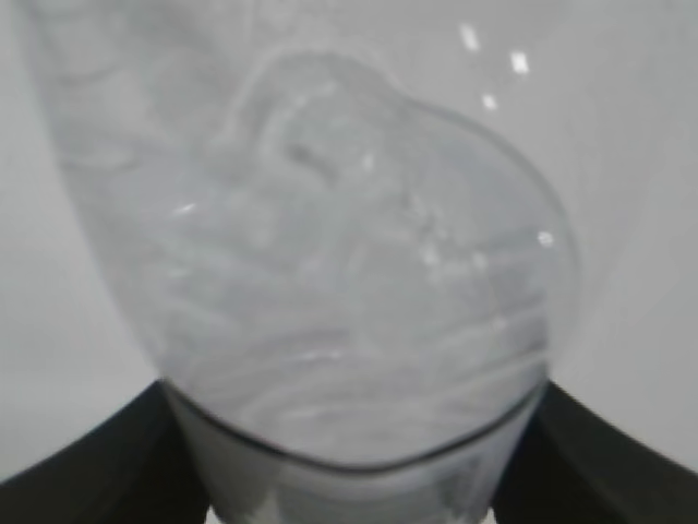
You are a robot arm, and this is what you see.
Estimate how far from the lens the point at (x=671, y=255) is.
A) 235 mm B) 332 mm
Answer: B
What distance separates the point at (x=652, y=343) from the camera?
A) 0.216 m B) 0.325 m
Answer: B
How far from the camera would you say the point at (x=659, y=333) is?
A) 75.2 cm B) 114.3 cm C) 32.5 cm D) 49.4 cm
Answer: C
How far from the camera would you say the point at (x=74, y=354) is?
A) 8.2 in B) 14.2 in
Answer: B
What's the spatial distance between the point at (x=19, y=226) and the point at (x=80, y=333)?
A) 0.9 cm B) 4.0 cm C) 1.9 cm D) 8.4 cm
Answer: D
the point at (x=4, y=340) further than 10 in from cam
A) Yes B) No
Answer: A
